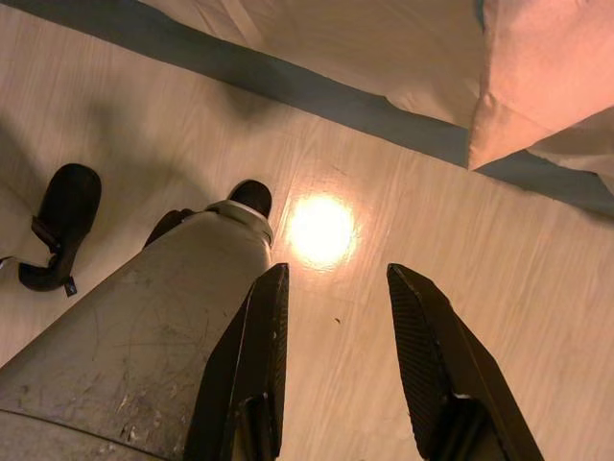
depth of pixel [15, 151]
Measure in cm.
57.5 cm
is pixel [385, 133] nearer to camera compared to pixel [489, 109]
no
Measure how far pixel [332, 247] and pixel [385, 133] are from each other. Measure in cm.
19.9 cm
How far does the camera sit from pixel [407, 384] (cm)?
9.2 cm
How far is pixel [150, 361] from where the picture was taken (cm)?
10.3 cm
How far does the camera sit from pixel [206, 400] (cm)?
7.0 cm
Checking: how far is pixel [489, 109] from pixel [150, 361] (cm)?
15.5 cm
